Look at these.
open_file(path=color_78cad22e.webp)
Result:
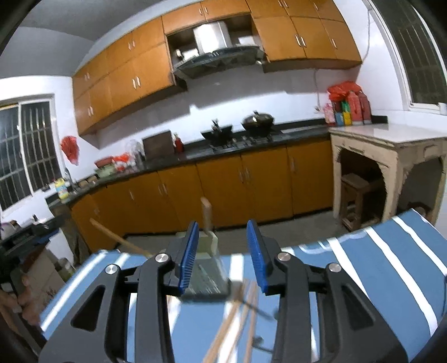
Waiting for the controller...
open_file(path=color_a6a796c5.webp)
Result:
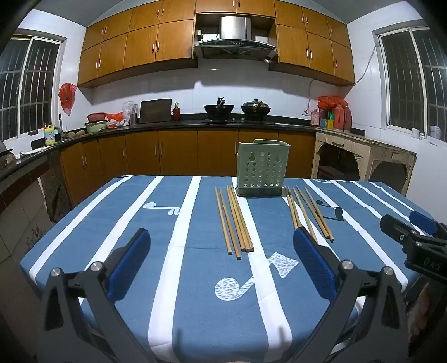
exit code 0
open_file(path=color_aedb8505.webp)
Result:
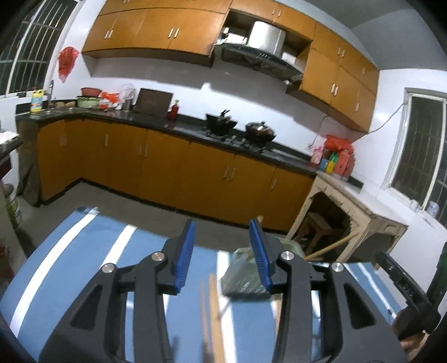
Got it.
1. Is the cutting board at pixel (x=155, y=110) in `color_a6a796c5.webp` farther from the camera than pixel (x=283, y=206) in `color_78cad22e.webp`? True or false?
true
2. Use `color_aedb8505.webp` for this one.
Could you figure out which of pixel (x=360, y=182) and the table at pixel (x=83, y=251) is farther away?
pixel (x=360, y=182)
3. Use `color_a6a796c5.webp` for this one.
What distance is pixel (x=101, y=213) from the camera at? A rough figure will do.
1 ft
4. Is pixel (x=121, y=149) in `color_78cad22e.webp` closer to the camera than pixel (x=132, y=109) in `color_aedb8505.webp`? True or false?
false
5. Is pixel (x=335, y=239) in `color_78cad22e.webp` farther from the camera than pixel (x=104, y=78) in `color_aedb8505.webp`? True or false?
false
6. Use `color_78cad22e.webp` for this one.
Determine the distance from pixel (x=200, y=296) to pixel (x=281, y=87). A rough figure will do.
6 ft
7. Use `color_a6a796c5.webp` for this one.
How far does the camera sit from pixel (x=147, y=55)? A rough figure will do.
4 ft
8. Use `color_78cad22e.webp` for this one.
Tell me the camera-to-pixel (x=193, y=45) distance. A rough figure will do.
5 ft
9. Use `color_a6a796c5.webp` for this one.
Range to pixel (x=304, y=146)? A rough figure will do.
5 ft
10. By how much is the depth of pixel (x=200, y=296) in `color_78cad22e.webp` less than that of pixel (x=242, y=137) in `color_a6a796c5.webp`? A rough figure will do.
4 ft
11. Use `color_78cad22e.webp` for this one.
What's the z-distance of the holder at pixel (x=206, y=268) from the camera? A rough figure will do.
1 ft
